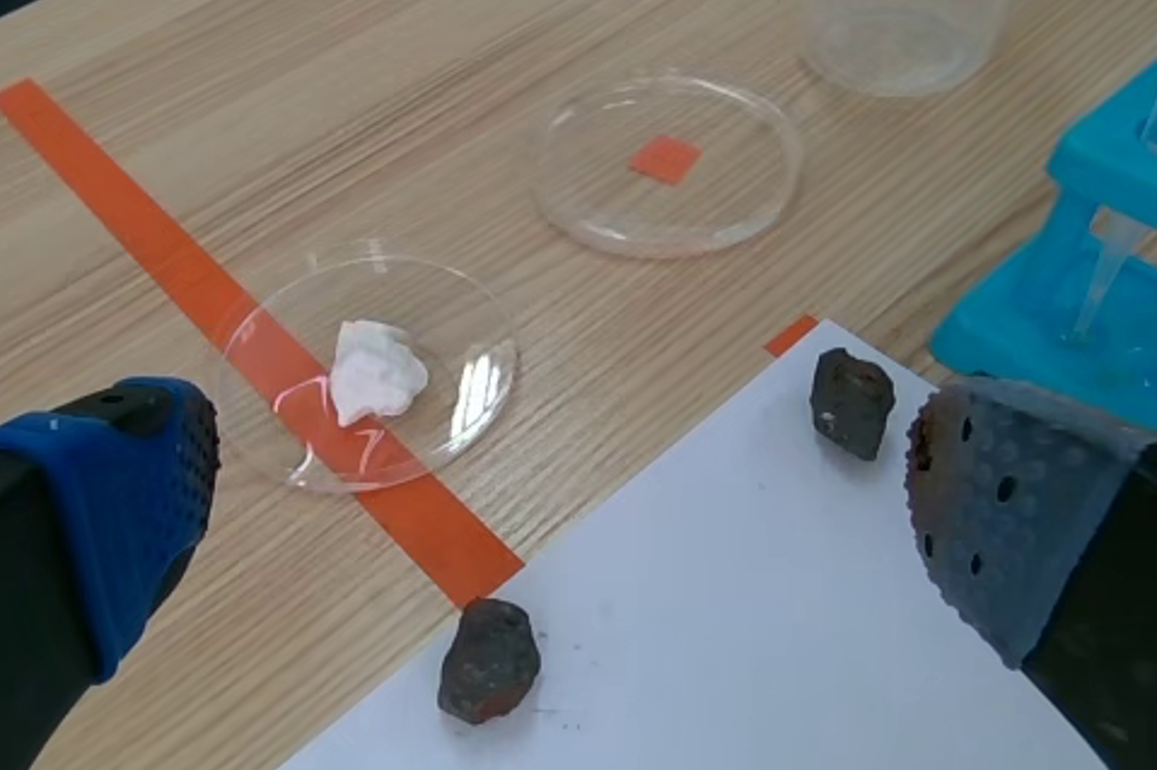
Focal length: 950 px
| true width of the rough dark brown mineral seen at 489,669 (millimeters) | 19 |
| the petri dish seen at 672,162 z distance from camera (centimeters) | 32 |
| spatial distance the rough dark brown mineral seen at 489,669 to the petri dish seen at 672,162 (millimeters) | 198 |
